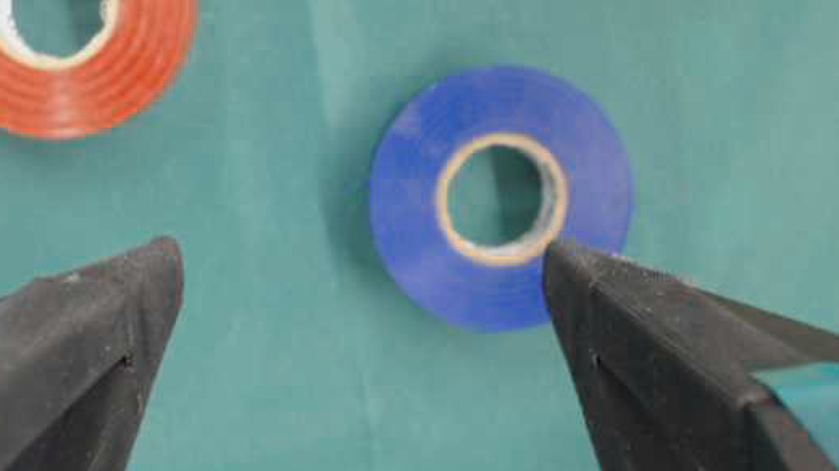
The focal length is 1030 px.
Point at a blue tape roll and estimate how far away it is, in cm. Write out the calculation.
Location: (483, 287)
Edges: (402, 287), (591, 102)
Span in the image = √((591 − 402)² + (287 − 102)²) = 264 px
Actual span ≈ 7.3 cm
Depth = focal length × actual span / span in the image = 1030 × 7.3 / 264 = 28.5 cm
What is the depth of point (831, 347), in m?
0.11
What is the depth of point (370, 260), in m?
0.30
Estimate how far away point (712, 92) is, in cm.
30.4
